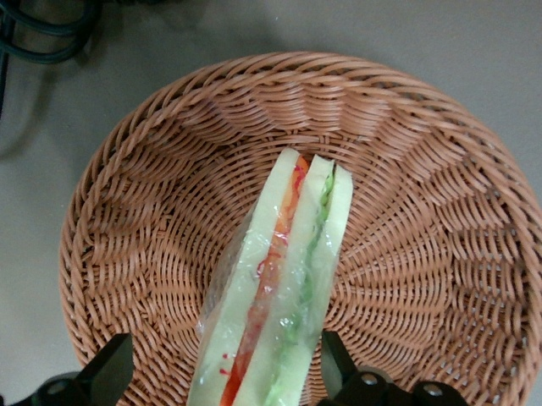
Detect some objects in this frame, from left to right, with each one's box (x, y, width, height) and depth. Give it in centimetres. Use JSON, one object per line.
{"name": "brown wicker basket", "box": [60, 52, 482, 353], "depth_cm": 22.8}
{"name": "wrapped sandwich", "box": [188, 149, 164, 257], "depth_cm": 16.0}

